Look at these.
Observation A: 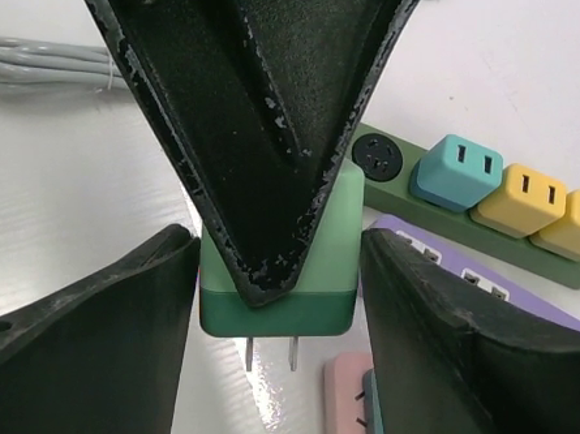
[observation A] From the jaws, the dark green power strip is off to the right as seen in the photo.
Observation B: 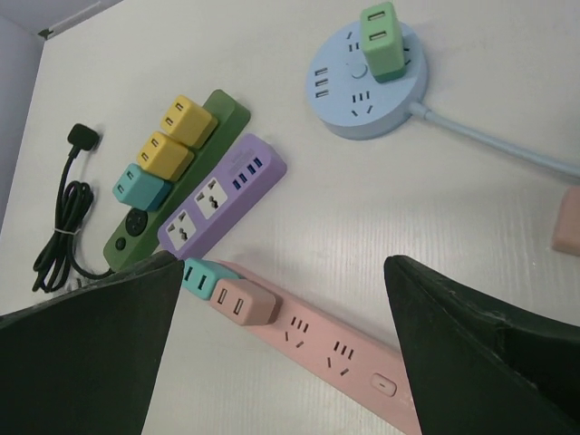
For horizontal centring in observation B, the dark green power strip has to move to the right.
